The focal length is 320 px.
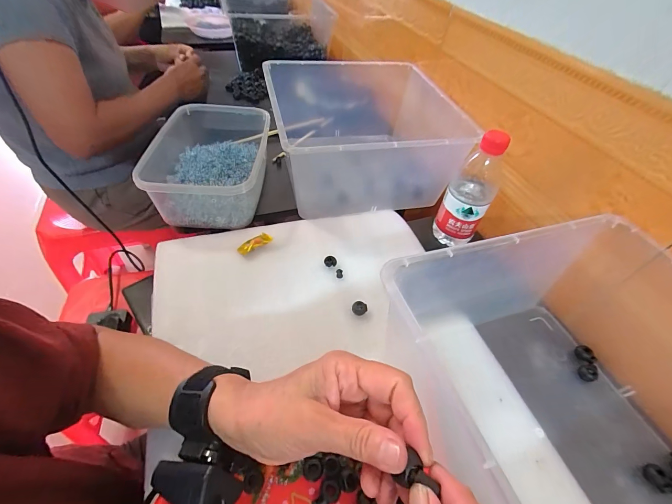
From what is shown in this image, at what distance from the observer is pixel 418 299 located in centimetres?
31.2

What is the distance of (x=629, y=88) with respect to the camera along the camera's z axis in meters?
0.32

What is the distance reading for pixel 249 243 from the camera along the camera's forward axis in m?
0.45

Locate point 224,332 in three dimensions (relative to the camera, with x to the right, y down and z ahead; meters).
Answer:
(-0.134, 0.096, 0.380)

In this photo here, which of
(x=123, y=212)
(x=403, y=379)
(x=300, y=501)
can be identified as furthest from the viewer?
(x=123, y=212)

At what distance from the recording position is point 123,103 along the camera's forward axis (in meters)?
0.62

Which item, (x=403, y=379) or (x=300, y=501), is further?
(x=300, y=501)

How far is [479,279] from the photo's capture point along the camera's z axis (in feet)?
1.10

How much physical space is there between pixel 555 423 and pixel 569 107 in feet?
1.19

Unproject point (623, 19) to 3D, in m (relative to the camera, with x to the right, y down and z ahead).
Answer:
(0.751, -0.608, 0.831)

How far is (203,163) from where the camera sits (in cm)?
53.6

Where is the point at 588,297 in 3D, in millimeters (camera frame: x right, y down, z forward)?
(315, 57, 397)

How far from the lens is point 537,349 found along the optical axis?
39.1 cm

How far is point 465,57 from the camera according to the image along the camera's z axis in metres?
0.54

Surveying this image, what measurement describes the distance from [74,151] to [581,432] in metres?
0.86

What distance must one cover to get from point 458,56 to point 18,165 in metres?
2.39

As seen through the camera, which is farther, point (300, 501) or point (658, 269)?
point (658, 269)

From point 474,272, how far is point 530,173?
9.20 inches

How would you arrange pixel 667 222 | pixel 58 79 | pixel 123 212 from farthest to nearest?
pixel 123 212 → pixel 58 79 → pixel 667 222

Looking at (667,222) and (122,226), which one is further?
(122,226)

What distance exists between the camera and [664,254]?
32.4 centimetres

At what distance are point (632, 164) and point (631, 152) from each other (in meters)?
0.01

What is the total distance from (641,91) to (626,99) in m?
0.01
